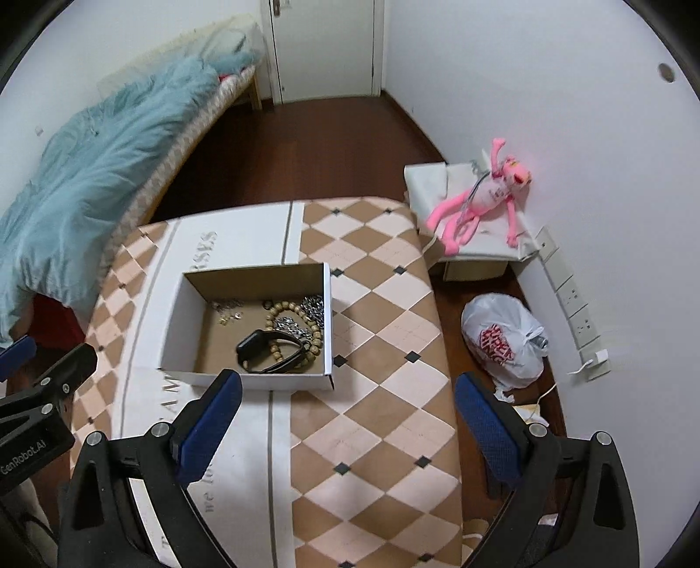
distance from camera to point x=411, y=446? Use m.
~0.243 m

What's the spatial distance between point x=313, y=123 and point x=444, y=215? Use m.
~1.330 m

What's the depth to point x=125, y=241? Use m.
~0.406 m

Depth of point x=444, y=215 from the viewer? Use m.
~0.750 m

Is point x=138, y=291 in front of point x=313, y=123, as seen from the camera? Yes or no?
yes

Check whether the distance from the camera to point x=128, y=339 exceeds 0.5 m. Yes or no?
no

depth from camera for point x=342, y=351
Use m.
~0.301 m

